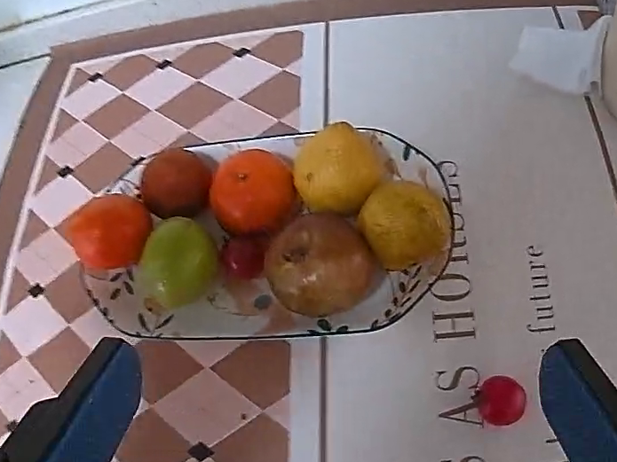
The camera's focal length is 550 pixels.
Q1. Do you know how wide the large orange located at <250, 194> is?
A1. 5.9 cm

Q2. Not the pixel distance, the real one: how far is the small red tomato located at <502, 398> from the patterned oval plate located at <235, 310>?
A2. 18.5 cm

